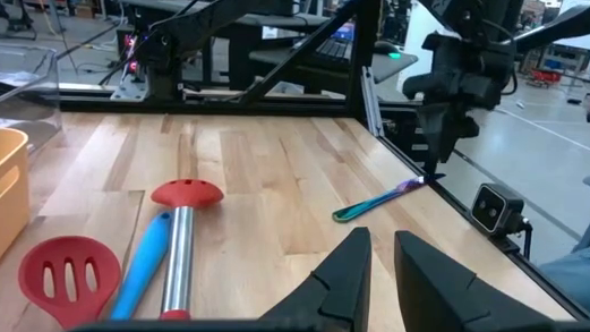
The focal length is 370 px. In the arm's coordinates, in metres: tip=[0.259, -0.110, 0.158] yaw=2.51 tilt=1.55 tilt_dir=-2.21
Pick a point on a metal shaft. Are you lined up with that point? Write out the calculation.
Metal shaft: pixel (177, 289)
Going straight down, the gripper lands: below the picture
Offset right in the picture ≈ -0.117 m
Offset up in the picture ≈ 0.123 m
Picture right, in the arm's axes = (cos(yaw), sin(yaw)) = (cos(2.51), sin(2.51)) = (-0.807, 0.590)
Picture up, in the arm's axes = (-sin(yaw), cos(yaw)) = (-0.590, -0.807)
Move = offset right × picture right + offset up × picture up = -0.117 × (-0.807, 0.590) + 0.123 × (-0.590, -0.807) = (0.022, -0.168) m
Target = tip + move = (0.259, -0.110) + (0.022, -0.168) = (0.281, -0.278) m
Length of the move = √(0.022² + (-0.168)²) = 0.169 m
Lined up (within 0.02 m)? 0.169 ≥ 0.02, so no
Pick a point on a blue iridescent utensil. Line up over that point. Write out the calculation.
Blue iridescent utensil: pixel (342, 215)
Going straight down, the gripper lands: below the picture
Offset right in the picture ≈ 0.001 m
Offset up in the picture ≈ 0.276 m
Picture right, in the arm's axes = (cos(yaw), sin(yaw)) = (cos(2.51), sin(2.51)) = (-0.807, 0.590)
Picture up, in the arm's axes = (-sin(yaw), cos(yaw)) = (-0.590, -0.807)
Move = offset right × picture right + offset up × picture up = 0.001 × (-0.807, 0.590) + 0.276 × (-0.590, -0.807) = (-0.164, -0.222) m
Target = tip + move = (0.259, -0.110) + (-0.164, -0.222) = (0.095, -0.332) m
Length of the move = √((-0.164)² + (-0.222)²) = 0.276 m
Lined up already (within 0.02 m)? 0.276 ≥ 0.02, so no
